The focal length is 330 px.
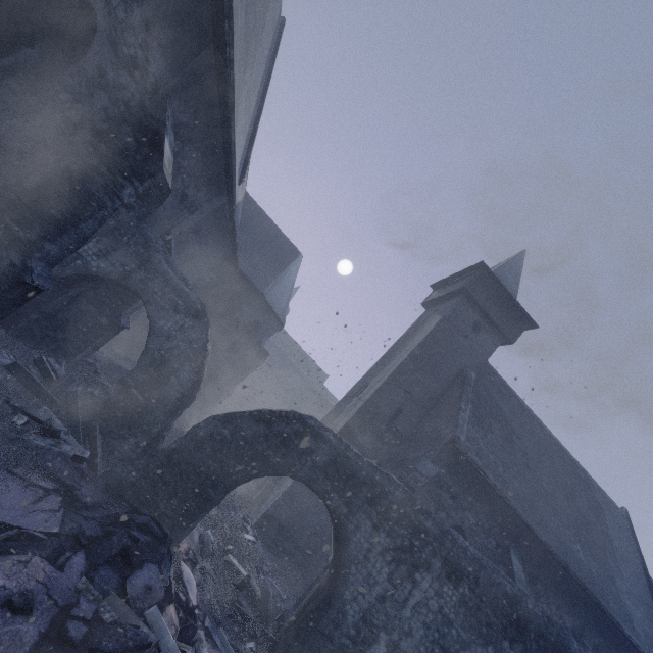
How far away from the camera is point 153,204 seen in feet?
28.7

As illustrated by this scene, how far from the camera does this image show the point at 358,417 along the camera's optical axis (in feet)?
44.4

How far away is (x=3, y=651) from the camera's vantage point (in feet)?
9.73

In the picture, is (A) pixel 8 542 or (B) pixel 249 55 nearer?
(A) pixel 8 542

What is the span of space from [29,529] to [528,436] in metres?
18.1

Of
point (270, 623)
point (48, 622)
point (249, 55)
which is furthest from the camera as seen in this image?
point (249, 55)

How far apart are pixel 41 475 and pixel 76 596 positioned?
2.12 m

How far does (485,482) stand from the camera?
11867mm

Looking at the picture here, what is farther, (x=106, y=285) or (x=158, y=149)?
(x=106, y=285)

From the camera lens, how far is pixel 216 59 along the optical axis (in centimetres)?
624

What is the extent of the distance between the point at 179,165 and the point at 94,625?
852cm

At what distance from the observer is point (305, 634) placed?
6277 mm

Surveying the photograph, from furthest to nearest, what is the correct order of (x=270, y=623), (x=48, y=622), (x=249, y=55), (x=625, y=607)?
1. (x=625, y=607)
2. (x=249, y=55)
3. (x=270, y=623)
4. (x=48, y=622)

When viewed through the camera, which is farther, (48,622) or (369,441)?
(369,441)

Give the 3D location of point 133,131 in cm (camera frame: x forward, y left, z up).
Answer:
(586, 347, 351)

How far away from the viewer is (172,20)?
515 cm

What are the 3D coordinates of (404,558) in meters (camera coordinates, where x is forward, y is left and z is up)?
(6.86, -1.64, -4.88)

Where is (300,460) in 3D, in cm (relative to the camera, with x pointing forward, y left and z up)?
(687, 55, -282)

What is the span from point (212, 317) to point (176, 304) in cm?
1091

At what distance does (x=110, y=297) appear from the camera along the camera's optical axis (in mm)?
9312

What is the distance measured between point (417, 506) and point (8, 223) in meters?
9.33

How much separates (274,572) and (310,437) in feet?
19.3

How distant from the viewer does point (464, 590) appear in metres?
6.97
